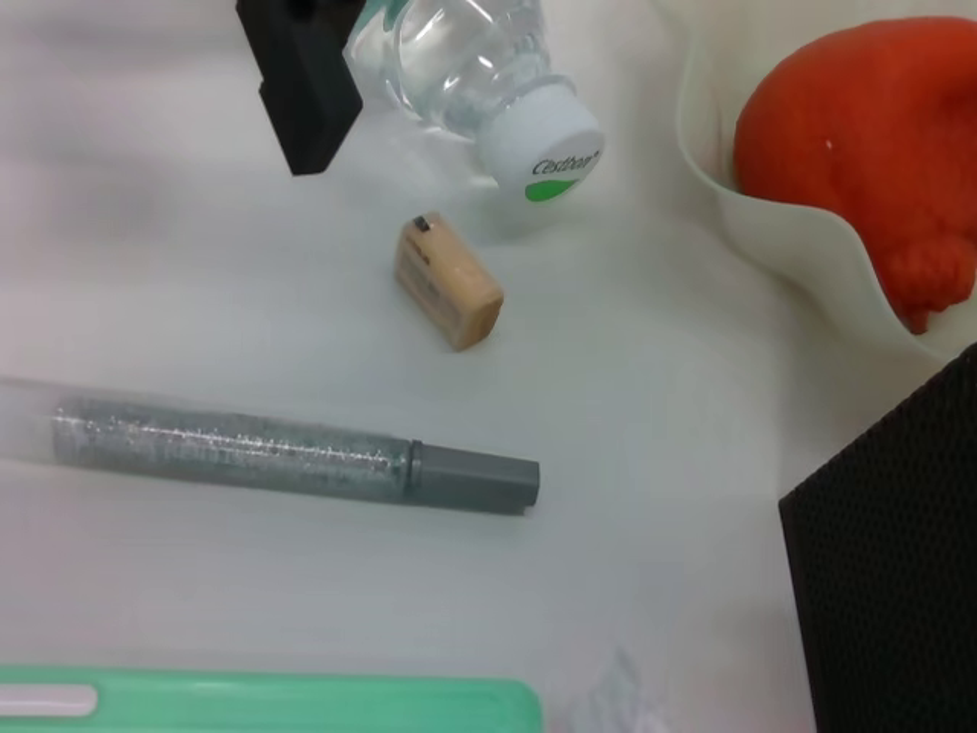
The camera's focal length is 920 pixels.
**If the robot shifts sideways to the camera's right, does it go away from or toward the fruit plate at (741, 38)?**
toward

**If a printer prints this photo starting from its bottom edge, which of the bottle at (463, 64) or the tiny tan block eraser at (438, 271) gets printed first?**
the tiny tan block eraser

